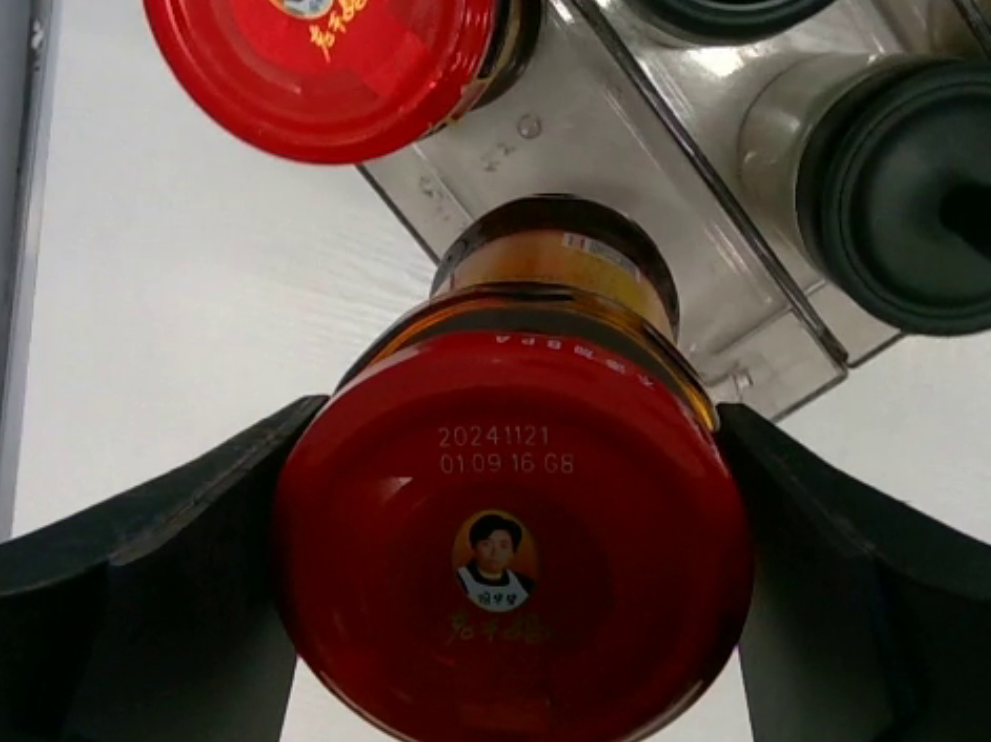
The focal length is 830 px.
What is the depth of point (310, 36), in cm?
14.9
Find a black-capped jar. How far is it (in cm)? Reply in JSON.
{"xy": [935, 183], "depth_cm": 17.6}
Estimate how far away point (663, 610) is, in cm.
10.4
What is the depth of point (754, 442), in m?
0.120
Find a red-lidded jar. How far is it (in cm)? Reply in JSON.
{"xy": [514, 541], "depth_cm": 10.3}
